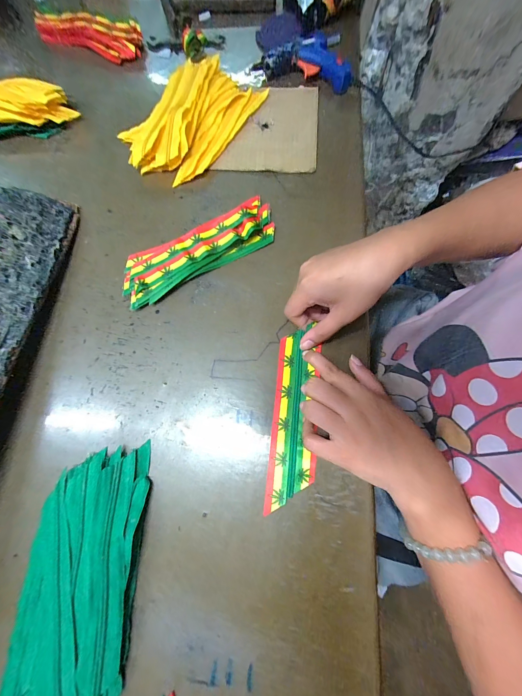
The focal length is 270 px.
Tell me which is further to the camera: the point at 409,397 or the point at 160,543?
the point at 409,397

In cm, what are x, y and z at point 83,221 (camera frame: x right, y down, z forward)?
(-23.1, -16.5, 35.2)

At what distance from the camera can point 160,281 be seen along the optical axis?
0.310 m

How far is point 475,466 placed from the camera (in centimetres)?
21.5

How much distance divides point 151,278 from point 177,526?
25.9 cm

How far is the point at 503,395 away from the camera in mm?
204

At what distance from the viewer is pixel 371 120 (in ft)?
1.493

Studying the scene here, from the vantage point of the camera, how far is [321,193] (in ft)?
1.151

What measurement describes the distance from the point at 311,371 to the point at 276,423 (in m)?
0.067

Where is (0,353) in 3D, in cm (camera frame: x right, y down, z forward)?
(-26.1, 0.5, 26.9)

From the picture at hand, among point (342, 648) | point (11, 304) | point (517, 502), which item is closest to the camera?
point (517, 502)

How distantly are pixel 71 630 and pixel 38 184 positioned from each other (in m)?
0.489

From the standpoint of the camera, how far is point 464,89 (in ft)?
1.241

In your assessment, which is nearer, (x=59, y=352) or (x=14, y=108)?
(x=59, y=352)

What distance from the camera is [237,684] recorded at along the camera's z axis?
0.215 meters

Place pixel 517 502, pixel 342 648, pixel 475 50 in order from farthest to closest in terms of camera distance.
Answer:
pixel 475 50 > pixel 342 648 > pixel 517 502

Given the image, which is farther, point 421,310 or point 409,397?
point 421,310

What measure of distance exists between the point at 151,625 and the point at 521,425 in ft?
1.114

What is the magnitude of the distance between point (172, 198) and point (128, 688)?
500mm

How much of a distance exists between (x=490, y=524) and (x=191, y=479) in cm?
24.2

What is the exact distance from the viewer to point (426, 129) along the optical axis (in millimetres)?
429

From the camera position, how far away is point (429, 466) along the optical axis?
21.4 centimetres

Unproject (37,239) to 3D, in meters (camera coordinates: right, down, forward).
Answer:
(-0.268, -0.130, 0.324)
